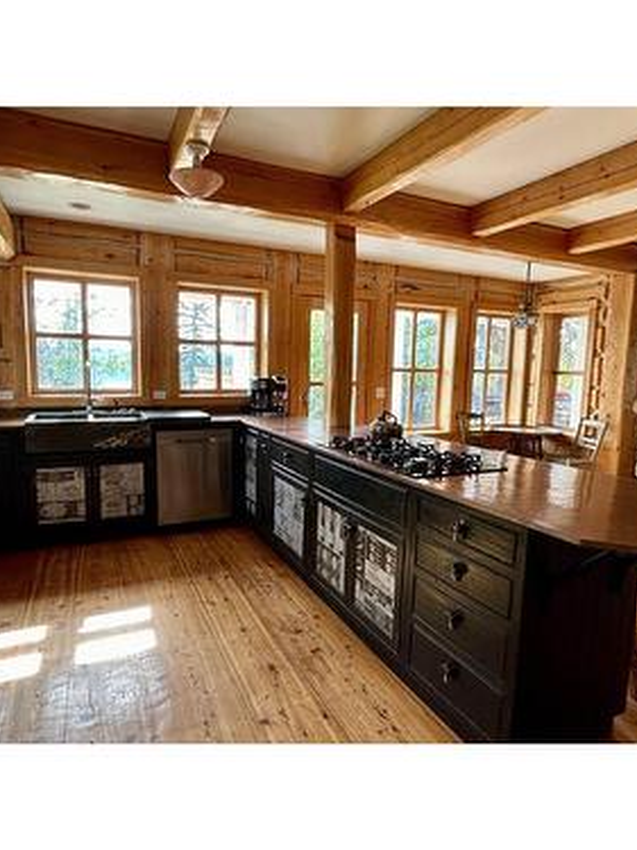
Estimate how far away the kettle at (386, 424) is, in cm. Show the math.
Endpoints: (369, 429), (404, 429)
Actual span ≈ 19.2 cm
Span in pixels = 404 − 369 = 35 px
Focal length ≈ 470 px
Distance = focal length × actual span / span in pixels = 470 × 19.2 / 35 = 257.8 cm
